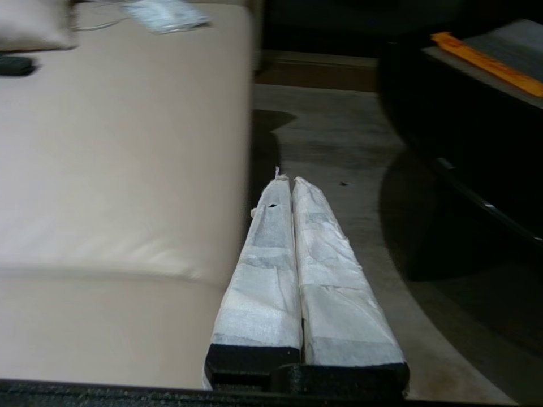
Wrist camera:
- estimated 3D distance, point [311, 160] to point [170, 170]: 80.2 cm.
- estimated 3D distance, point [462, 381] to point [446, 327]: 12.0 cm.
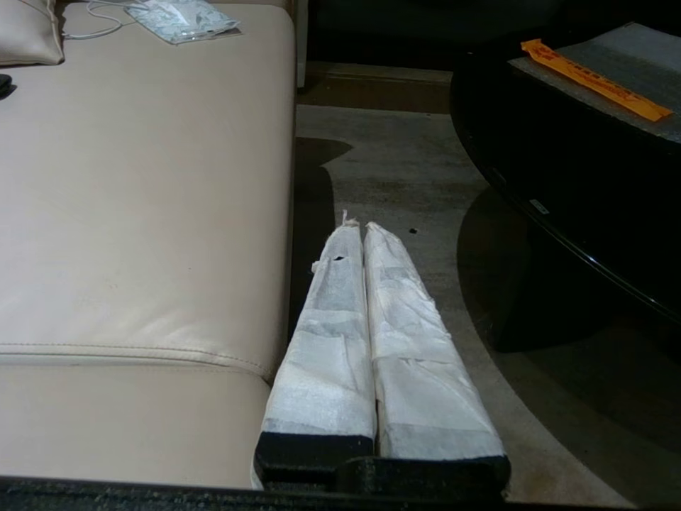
- estimated 3D distance, point [142, 137] to point [108, 202]: 11.6 cm.
- estimated 3D distance, point [210, 113] to point [578, 364]: 81.0 cm.
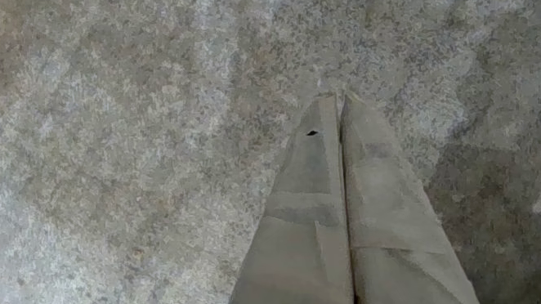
- estimated 3D distance, point [65, 165] to point [47, 215]: 5.7 cm.
- estimated 3D distance, point [201, 201] to point [516, 14]: 34.9 cm.
